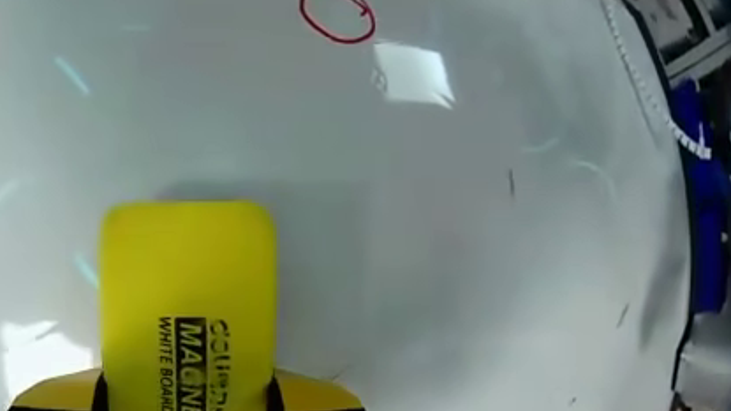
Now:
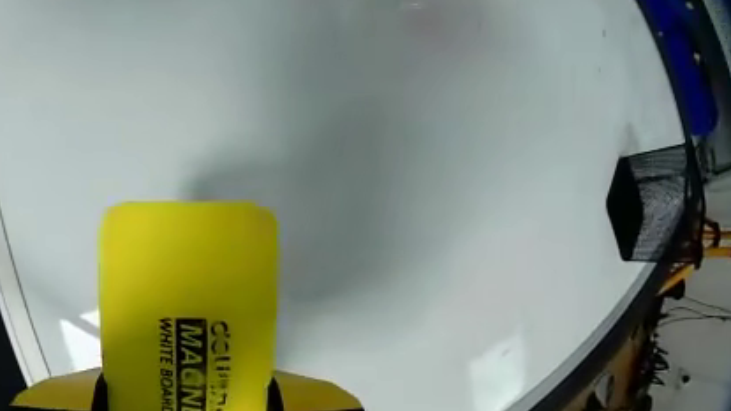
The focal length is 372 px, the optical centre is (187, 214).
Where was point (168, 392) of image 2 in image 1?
moved
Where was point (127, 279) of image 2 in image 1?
moved
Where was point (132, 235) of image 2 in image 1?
moved
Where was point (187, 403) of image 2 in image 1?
moved
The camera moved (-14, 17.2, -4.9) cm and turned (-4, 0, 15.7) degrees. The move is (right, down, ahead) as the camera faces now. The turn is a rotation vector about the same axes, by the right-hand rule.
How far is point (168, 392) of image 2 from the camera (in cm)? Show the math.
Match in image 1: it moved, so can't triangulate
Depth by eye ≈ 8.8 cm
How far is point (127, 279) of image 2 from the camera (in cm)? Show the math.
Match in image 1: it moved, so can't triangulate
Depth by eye ≈ 9.2 cm
